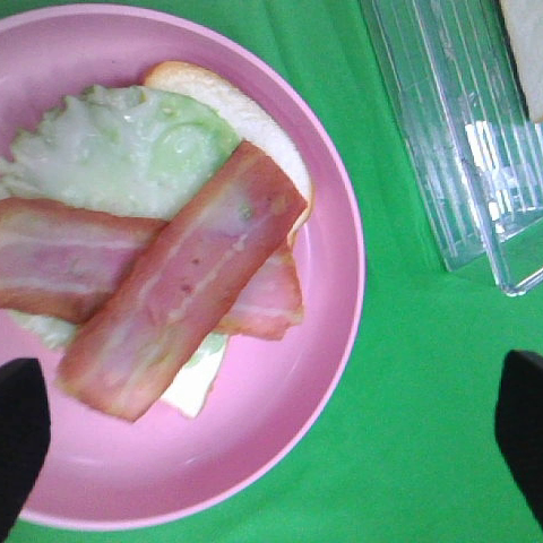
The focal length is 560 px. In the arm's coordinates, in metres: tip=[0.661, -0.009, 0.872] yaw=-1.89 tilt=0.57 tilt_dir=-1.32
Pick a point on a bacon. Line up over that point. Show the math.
Bacon: at (125, 355)
Where the gripper would land: (128, 307)
Offset right in the picture: about -0.001 m
Offset up in the picture: about -0.019 m
Picture right, in the arm's axes = (cos(yaw), sin(yaw)) = (cos(-1.89), sin(-1.89)) = (-0.314, -0.949)
Picture up, in the arm's axes = (-sin(yaw), cos(yaw)) = (0.949, -0.314)
Move = offset right * picture right + offset up * picture up = -0.001 * (-0.314, -0.949) + (-0.019) * (0.949, -0.314) = (-0.018, 0.007) m
New position = tip + move = (0.661, -0.009) + (-0.018, 0.007) = (0.643, -0.002) m
Distance to move = sqrt((-0.018)^2 + 0.007^2) = 0.019 m
Lined up before moving (within 0.02 m)? 0.019 < 0.02, so yes
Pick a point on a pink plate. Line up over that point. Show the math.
Pink plate: at (112, 474)
Where the gripper would land: (128, 307)
Offset right in the picture: about -0.001 m
Offset up in the picture: about -0.075 m
Picture right, in the arm's axes = (cos(yaw), sin(yaw)) = (cos(-1.89), sin(-1.89)) = (-0.314, -0.949)
Picture up, in the arm's axes = (-sin(yaw), cos(yaw)) = (0.949, -0.314)
Move = offset right * picture right + offset up * picture up = -0.001 * (-0.314, -0.949) + (-0.075) * (0.949, -0.314) = (-0.071, 0.024) m
New position = tip + move = (0.661, -0.009) + (-0.071, 0.024) = (0.590, 0.015) m
Distance to move = sqrt((-0.071)^2 + 0.024^2) = 0.075 m
Lined up before moving (within 0.02 m)? 0.075 >= 0.02, so no
